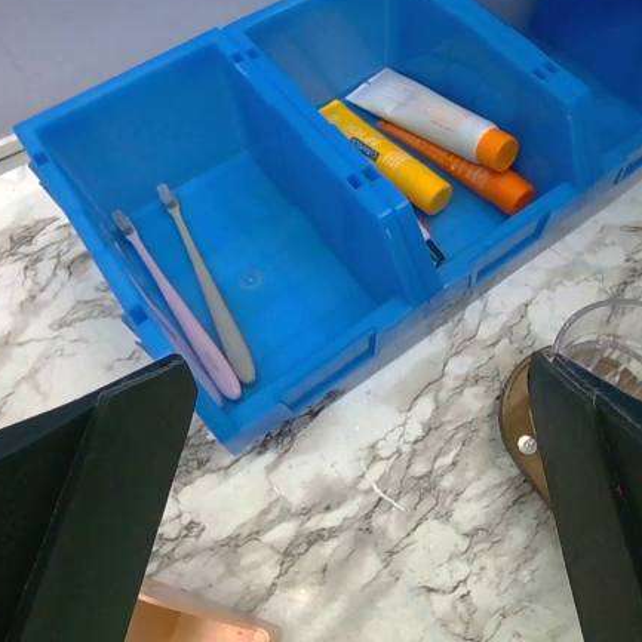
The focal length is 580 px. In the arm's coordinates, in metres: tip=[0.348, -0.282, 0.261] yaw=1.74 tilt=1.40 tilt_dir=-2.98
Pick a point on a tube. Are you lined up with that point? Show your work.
Tube: at (390, 97)
Spot straight below the gripper: (374, 522)
Offset right in the image ≈ 0.014 m
Offset up in the image ≈ 0.333 m
Image right, in the arm's axes = (cos(yaw), sin(yaw)) = (cos(1.74), sin(1.74)) = (-0.168, 0.986)
Image up, in the arm's axes = (-sin(yaw), cos(yaw)) = (-0.986, -0.168)
Move = offset right · image right + offset up · image up = 0.014 · (-0.168, 0.986) + 0.333 · (-0.986, -0.168) = (-0.331, -0.042) m
Goal = tip + move = (0.348, -0.282) + (-0.331, -0.042) = (0.017, -0.324) m
Length of the move = √((-0.331)² + (-0.042)²) = 0.334 m
Lined up (within 0.02 m)? 0.334 ≥ 0.02, so no
